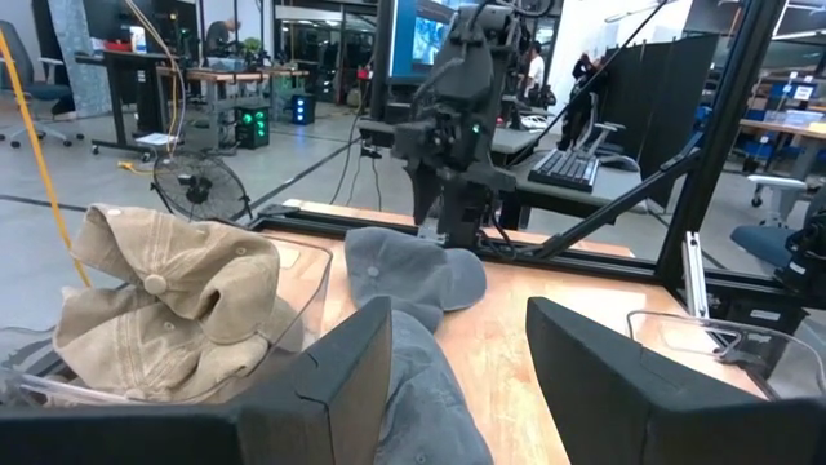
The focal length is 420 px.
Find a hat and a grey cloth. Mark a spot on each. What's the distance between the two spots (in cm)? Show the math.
Hat: pixel (429, 277), depth ≈ 58.5 cm
Grey cloth: pixel (429, 434), depth ≈ 31.8 cm
Difference in the image plane ≈ 9.5 cm
Depth difference = 58.5 - 31.8 = 26.7 cm
Straight-line distance = √(difference in the image plane² + depth difference²) = √(9.5² + 26.7²) = 28.3 cm
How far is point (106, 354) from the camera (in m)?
0.303
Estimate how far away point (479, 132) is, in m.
0.487
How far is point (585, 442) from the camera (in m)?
0.077
